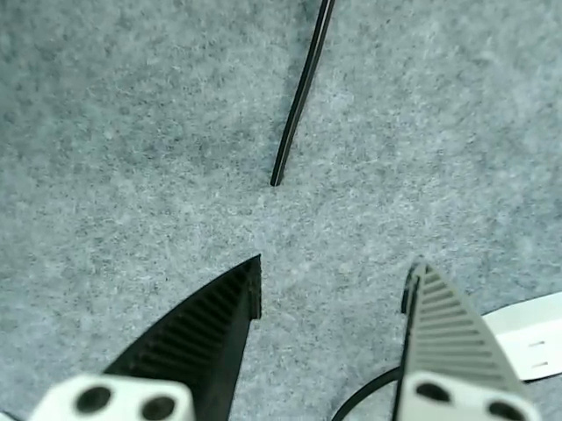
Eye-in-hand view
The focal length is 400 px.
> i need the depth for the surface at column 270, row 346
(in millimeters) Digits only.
199
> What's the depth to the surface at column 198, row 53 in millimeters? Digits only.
136
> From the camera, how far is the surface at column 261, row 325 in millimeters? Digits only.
192
